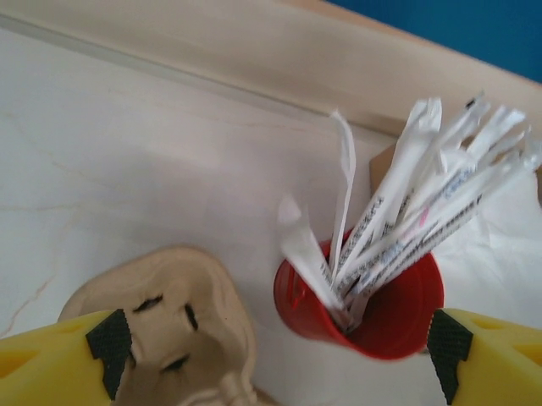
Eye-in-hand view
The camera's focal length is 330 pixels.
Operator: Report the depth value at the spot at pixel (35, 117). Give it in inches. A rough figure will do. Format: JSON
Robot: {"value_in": 12}
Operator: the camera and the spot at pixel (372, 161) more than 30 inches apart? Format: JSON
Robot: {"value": false}
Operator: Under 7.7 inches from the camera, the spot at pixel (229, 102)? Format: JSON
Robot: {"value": false}
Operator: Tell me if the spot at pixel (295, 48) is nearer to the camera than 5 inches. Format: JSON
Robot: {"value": false}
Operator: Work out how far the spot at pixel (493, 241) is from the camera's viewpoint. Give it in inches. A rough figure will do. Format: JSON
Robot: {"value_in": 14}
